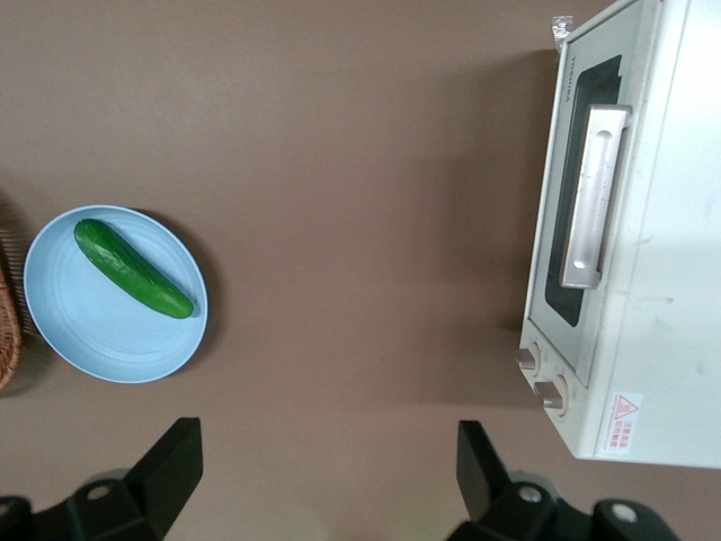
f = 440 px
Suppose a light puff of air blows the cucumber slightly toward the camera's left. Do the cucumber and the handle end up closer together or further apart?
further apart
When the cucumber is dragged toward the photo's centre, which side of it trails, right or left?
left
